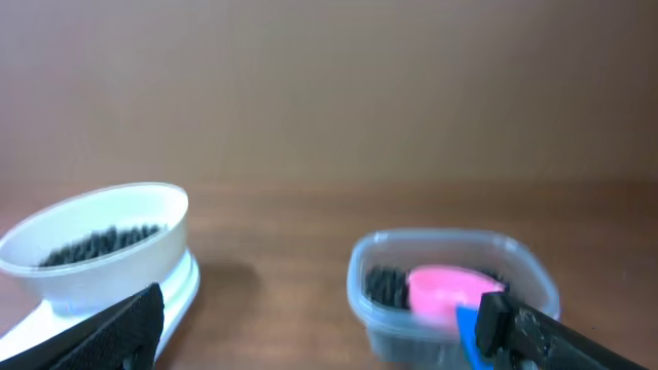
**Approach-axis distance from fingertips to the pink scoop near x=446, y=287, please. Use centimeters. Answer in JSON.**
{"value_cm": 16}

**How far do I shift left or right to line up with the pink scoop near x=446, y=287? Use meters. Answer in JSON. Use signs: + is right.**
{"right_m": 0.11}

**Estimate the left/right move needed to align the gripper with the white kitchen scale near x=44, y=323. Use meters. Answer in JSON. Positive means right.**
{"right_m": -0.27}

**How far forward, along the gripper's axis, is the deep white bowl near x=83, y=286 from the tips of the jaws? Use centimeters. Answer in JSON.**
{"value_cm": 15}

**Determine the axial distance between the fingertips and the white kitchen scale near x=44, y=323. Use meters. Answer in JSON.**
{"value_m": 0.16}

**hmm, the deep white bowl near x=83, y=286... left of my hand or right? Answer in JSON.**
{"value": "left"}

